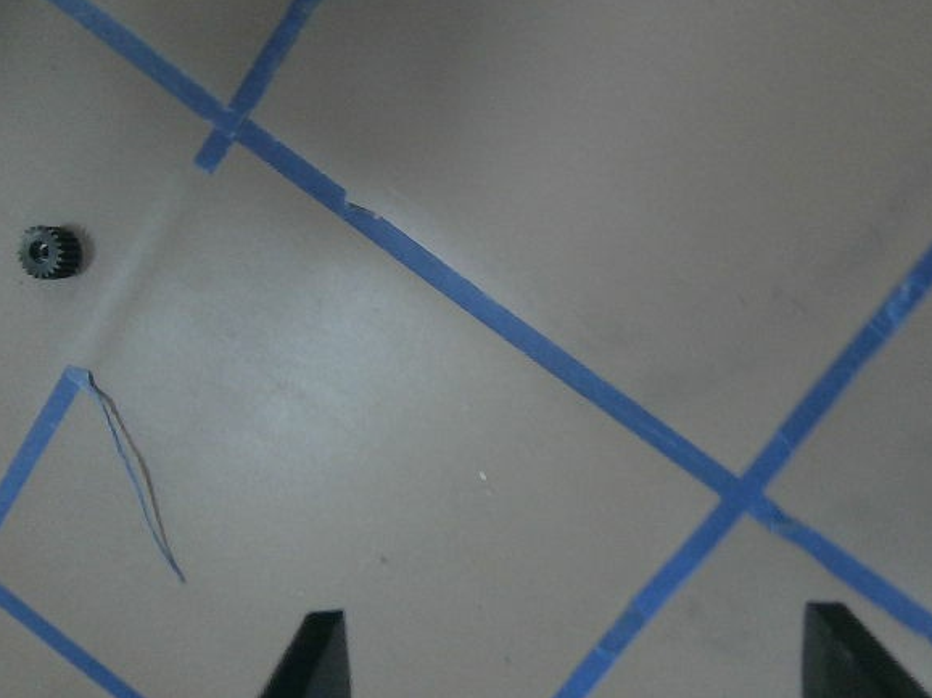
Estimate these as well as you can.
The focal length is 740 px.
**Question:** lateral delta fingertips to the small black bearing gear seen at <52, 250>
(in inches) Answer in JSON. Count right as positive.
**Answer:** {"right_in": -7.9}

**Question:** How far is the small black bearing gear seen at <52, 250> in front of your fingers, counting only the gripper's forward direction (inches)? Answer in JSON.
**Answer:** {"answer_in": 6.0}

